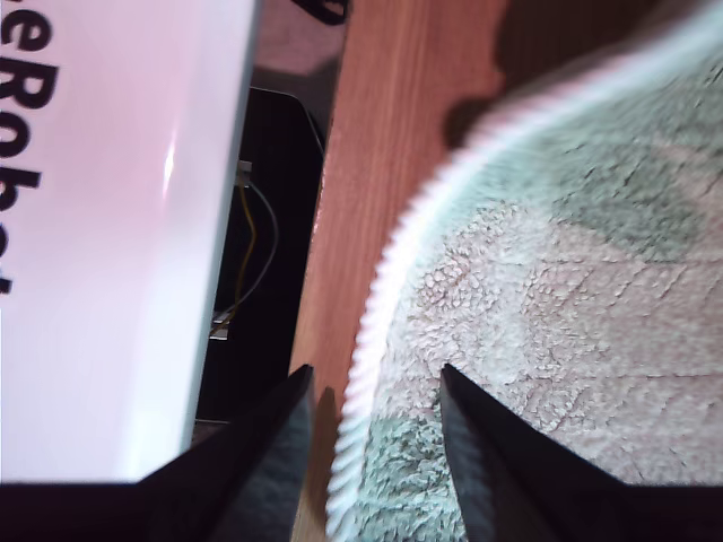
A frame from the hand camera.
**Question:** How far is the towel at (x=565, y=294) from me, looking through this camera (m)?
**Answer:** 0.187

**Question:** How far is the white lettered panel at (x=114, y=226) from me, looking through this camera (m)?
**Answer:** 0.175

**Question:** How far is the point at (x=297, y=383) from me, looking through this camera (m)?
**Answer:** 0.117

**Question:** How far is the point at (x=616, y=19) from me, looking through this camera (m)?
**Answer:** 0.197

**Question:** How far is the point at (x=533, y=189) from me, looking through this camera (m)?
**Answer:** 0.187

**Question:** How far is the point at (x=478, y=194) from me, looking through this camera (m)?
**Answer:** 0.186

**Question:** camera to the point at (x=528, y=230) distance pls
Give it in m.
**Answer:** 0.187

